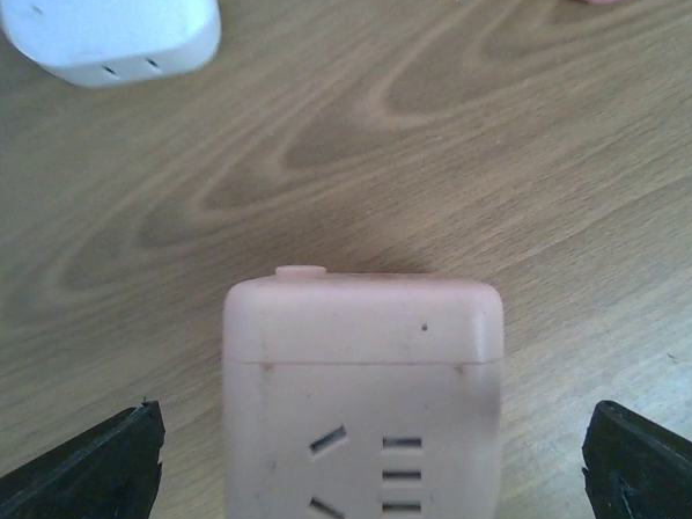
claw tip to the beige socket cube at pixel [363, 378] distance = 1.7 centimeters
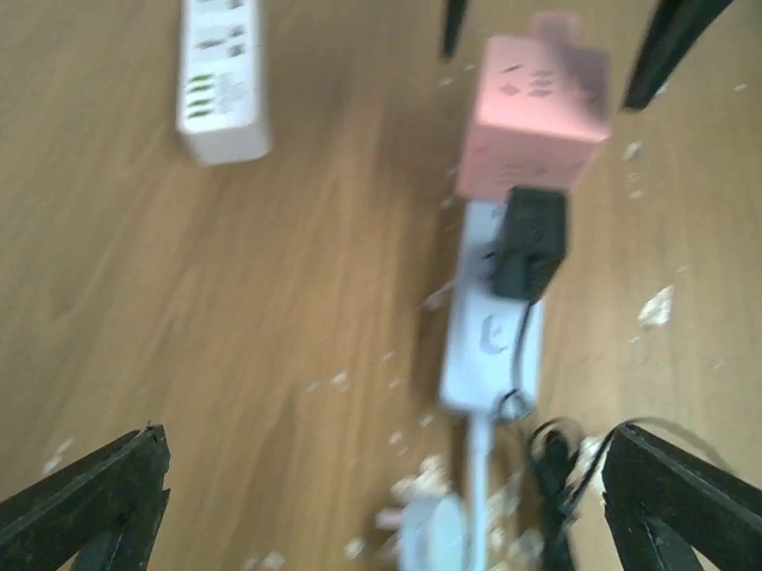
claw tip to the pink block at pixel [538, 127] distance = 16.9 centimeters
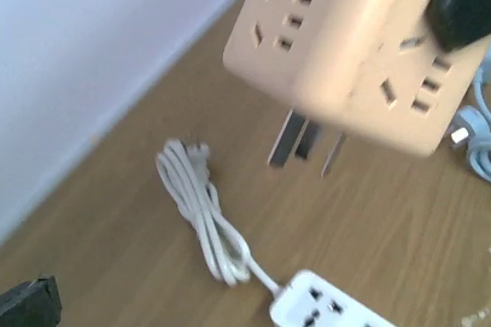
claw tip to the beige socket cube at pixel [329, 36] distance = 6.3 centimeters
